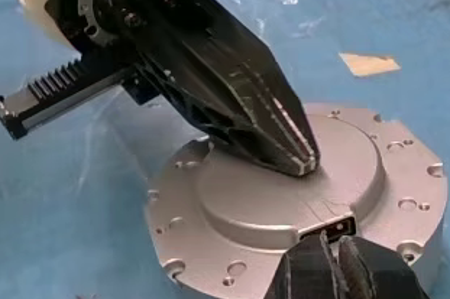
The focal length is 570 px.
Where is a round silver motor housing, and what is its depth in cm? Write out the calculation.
Pixel: (225, 215)
Opposite edges: (159, 260), (443, 174)
Size in pixels = sqrt((443 - 159)^2 + (260 - 174)^2) = 297 px
Actual size: about 9.0 cm
Depth = focal length * actual size / size in pixels = 570 * 9.0 / 297 = 17.3 cm
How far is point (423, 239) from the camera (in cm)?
15.8
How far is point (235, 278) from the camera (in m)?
0.15
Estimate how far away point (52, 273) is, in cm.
22.4
